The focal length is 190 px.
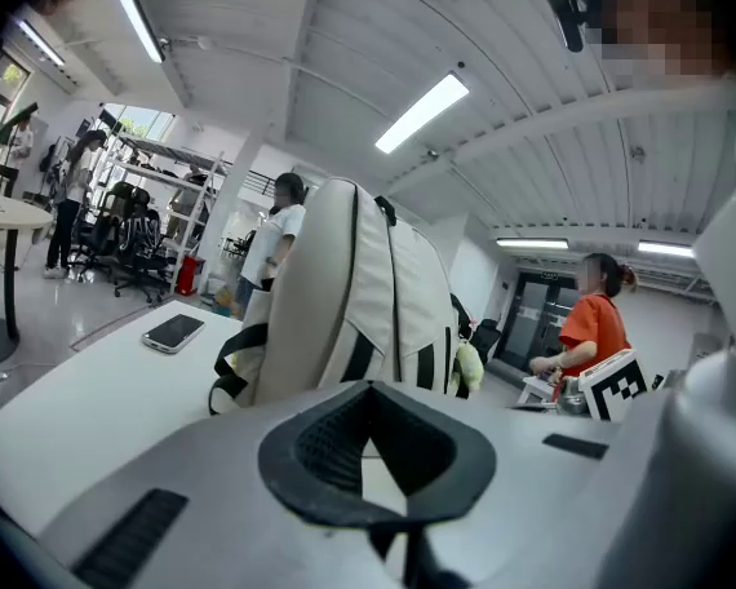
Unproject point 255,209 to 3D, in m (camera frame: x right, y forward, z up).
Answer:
(-2.365, 3.542, 1.766)

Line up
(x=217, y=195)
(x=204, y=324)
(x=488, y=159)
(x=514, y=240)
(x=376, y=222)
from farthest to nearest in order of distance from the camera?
(x=514, y=240)
(x=217, y=195)
(x=488, y=159)
(x=204, y=324)
(x=376, y=222)

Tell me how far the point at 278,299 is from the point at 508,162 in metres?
2.725

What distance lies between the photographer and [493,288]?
12.060ft

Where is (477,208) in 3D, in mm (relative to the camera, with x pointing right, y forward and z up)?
(1860, 2901, 1458)

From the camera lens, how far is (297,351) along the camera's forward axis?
0.653ft

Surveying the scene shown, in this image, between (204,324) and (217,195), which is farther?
(217,195)

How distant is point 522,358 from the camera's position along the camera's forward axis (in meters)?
3.485

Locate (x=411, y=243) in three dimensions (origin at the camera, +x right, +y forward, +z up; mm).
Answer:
(82, 355, 96)

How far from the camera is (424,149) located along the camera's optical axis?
2.092m

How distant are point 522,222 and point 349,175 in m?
3.064

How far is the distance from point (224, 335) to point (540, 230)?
3.953 metres

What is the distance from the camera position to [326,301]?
0.207 metres

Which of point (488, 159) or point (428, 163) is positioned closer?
point (488, 159)

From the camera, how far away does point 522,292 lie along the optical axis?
3802mm

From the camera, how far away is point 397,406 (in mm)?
82

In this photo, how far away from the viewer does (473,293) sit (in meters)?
3.460

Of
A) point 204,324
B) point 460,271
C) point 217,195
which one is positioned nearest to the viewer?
point 204,324

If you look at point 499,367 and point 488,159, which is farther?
point 499,367

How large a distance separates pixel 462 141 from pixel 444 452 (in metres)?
2.640

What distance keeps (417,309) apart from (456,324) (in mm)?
129

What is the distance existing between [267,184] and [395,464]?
15.207ft

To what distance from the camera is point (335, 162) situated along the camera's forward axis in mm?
2821
